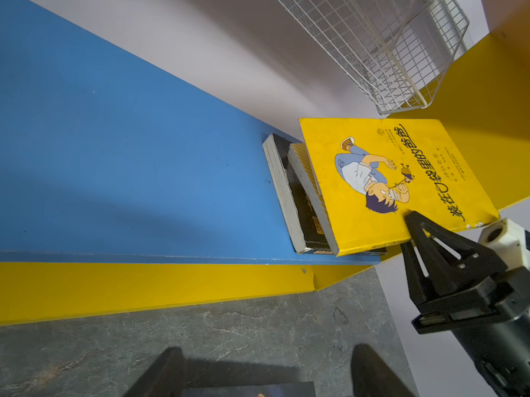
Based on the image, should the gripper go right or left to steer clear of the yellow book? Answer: Left.
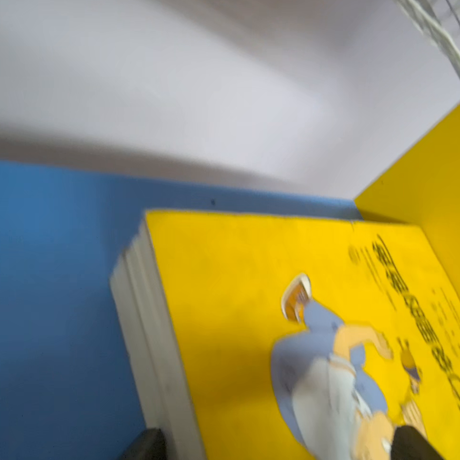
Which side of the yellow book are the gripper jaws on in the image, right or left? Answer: Left.
